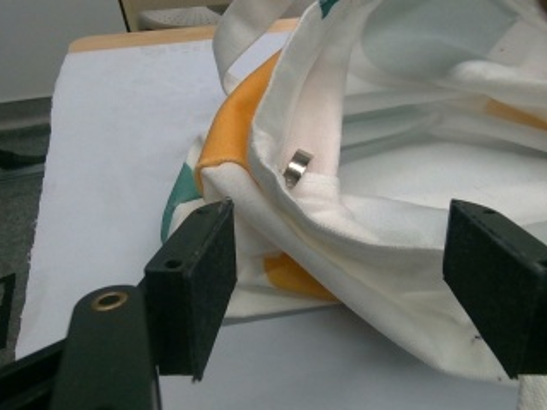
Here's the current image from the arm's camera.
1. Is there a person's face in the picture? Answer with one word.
No
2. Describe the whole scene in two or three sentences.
A white fabric bag with orange and green patches lies open on a white-covered table with a wooden edge, and a small shiny metal piece is on the fabric near its opening. Black gripper fingers reach in from the lower left and the right. Part of a grey floor can be seen beyond the table on the left.
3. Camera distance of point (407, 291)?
About 14 cm.
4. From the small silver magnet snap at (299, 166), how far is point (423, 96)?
About 15 cm.
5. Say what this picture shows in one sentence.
A white cloth bag with orange and green patches lies on a white surface, seen between two black gripper fingers.
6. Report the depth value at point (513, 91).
About 24 cm.
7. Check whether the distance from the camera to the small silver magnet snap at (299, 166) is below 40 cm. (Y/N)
Y.
